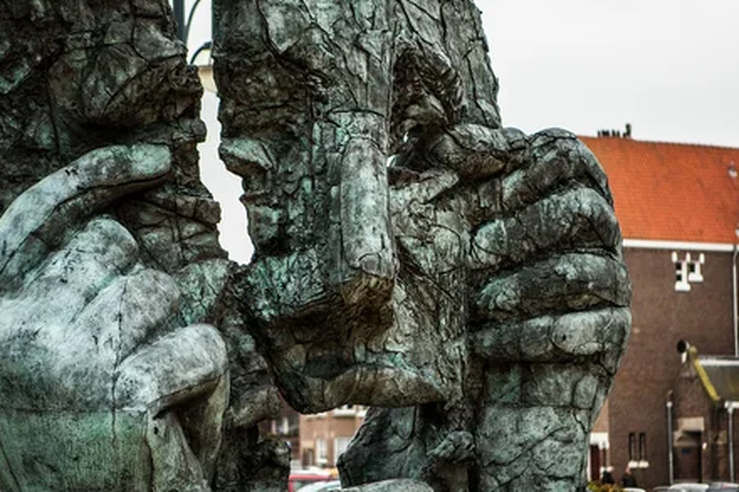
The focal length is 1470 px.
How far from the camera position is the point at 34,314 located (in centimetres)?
575

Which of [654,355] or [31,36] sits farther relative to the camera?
[654,355]

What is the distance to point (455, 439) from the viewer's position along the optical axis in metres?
7.13

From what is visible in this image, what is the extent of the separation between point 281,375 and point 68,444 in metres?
1.42

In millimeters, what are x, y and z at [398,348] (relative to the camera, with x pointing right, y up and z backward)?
(141, -490, -7033)

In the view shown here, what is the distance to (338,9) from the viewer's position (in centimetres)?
679

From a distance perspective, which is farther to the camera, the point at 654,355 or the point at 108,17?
the point at 654,355

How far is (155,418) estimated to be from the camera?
568 cm

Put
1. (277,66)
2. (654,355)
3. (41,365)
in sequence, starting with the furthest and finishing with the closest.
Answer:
(654,355), (277,66), (41,365)

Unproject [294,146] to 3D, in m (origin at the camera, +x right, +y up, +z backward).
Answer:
(-0.34, 0.46, -6.80)

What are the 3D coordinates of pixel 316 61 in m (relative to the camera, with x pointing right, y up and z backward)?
(-0.24, 0.84, -6.67)

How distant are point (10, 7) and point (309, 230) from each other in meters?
1.62

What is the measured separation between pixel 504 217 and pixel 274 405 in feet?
5.52

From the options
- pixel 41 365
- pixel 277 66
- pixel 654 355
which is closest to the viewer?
pixel 41 365

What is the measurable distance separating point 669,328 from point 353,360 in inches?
1743

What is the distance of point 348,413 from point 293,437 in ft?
43.9

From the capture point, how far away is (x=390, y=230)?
21.6 ft

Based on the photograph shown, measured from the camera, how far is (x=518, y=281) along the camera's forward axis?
7.43 meters

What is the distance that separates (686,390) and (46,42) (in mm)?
43491

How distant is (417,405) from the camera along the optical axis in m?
7.32

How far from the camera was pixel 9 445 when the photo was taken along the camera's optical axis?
225 inches

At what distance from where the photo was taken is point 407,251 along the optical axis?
7182 millimetres

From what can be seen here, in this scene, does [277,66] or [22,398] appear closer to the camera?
[22,398]
